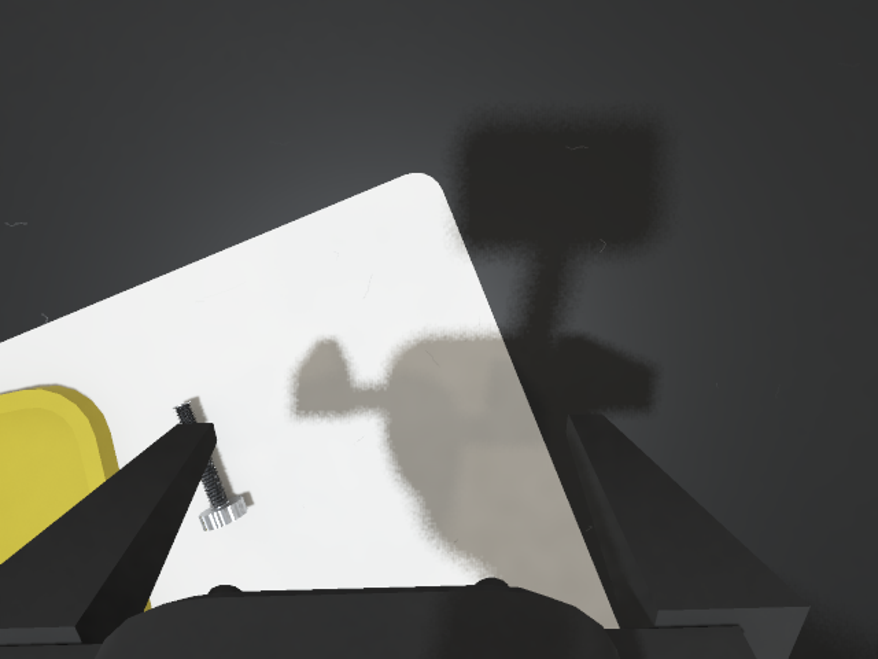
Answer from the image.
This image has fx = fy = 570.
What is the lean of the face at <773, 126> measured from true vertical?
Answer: 90 degrees
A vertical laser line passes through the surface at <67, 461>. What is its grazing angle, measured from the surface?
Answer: 90 degrees
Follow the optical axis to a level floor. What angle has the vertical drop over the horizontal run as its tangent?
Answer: 88 degrees
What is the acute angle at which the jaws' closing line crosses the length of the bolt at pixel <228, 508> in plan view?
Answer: 71 degrees
